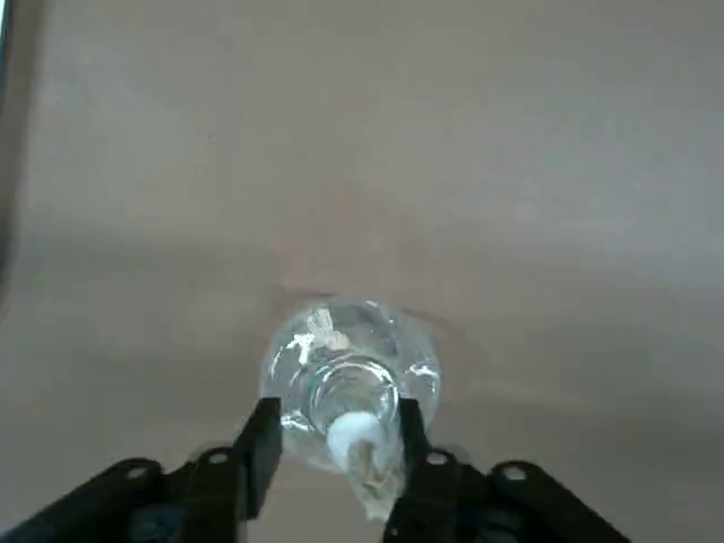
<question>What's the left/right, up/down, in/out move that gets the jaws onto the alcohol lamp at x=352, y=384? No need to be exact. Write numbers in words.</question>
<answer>right by zero centimetres, then up by one centimetre, then forward by one centimetre</answer>
